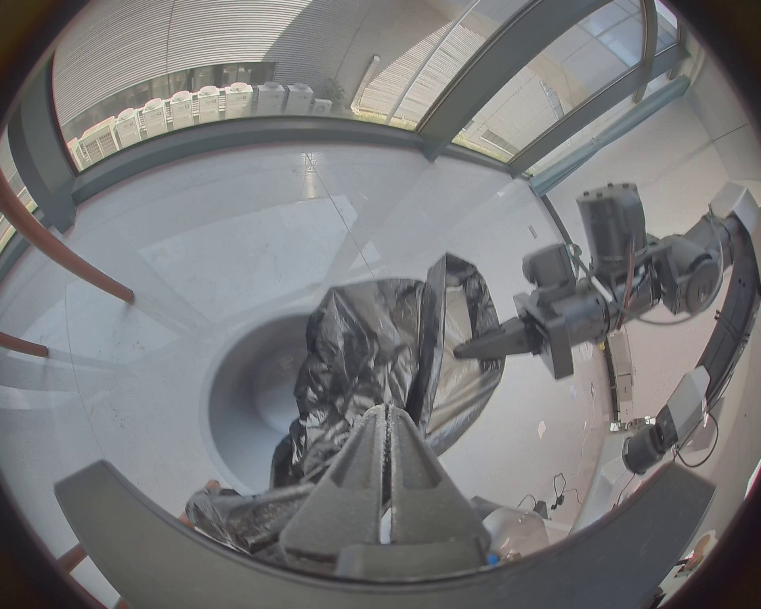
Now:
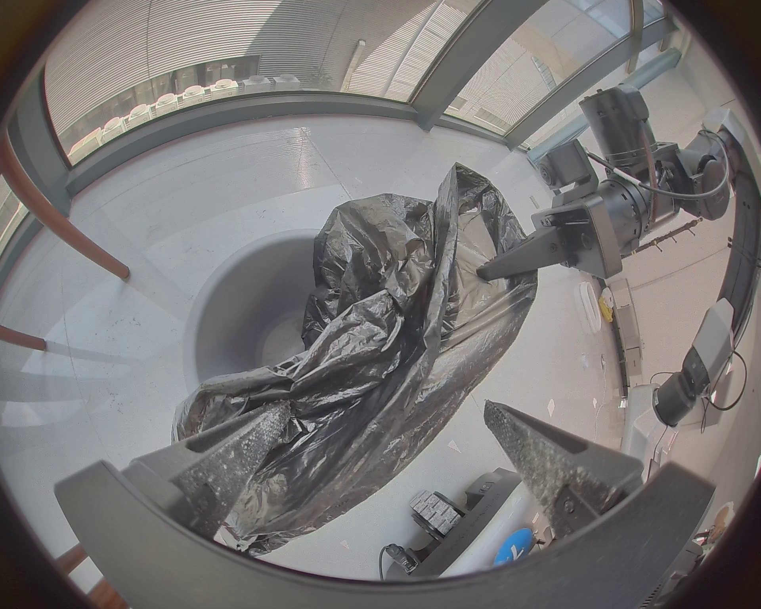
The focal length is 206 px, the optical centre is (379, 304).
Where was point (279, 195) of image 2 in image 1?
[282, 229]
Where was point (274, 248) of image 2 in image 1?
[276, 321]
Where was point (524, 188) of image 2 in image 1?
[524, 218]
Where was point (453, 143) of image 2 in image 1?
[456, 173]
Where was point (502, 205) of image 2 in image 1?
[484, 293]
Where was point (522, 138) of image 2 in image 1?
[526, 166]
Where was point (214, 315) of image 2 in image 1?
[225, 379]
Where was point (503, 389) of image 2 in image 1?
[490, 420]
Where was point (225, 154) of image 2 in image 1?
[231, 180]
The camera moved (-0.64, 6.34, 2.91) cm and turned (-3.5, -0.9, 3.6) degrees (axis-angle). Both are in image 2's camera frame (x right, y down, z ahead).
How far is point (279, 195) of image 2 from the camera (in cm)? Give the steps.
Match in image 1: (282, 229)
Lens distortion: too large to triangulate
Depth by eye ≈ 43.9 cm
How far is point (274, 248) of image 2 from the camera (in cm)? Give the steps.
Match in image 1: (276, 321)
Lens distortion: too large to triangulate
Depth by eye ≈ 17.5 cm
